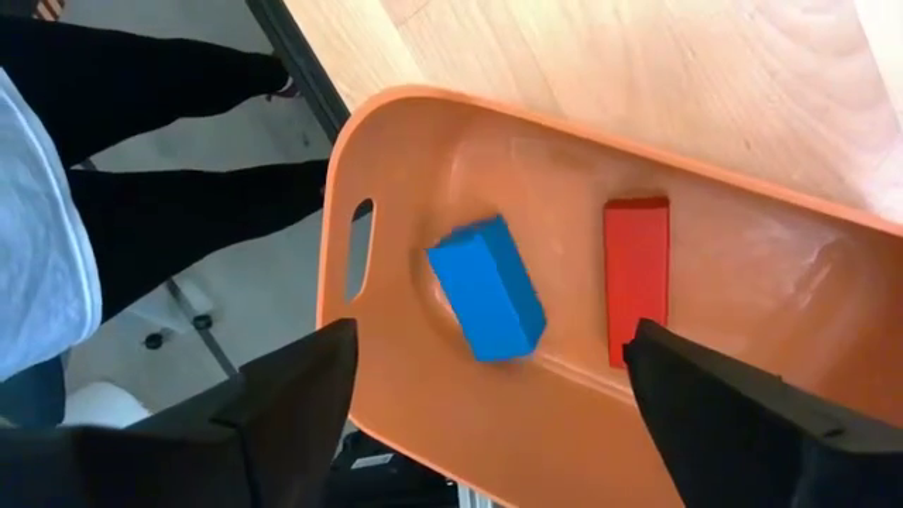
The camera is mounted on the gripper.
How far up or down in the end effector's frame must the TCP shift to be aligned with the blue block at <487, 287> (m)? down by 0.03m
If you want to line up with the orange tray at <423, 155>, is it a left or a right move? left
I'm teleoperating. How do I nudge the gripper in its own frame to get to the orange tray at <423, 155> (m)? left by 0.02m, up by 0.03m, forward by 0.10m
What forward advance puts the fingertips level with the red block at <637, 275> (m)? approx. 0.08m
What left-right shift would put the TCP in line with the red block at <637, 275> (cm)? right by 6cm
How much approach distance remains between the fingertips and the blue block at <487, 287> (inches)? approx. 3in
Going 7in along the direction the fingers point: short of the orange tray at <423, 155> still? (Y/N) N
